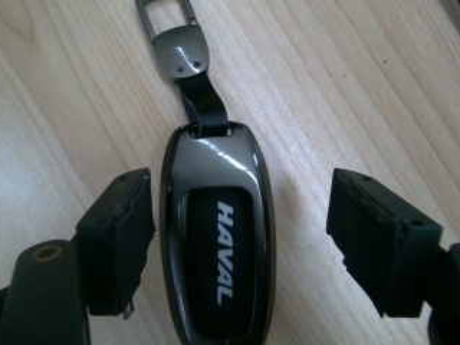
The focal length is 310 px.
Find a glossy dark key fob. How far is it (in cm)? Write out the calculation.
Position in the image: (217, 206)
Opposite edges: (161, 232), (273, 232)
Apparent size = 273 - 161 = 112 px
Real size ≈ 4.0 cm
Depth = focal length × real size / apparent size = 310 × 4.0 / 112 = 11.1 cm
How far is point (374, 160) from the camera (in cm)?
12.9
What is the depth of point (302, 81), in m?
0.131
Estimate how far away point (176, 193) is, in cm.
10.9
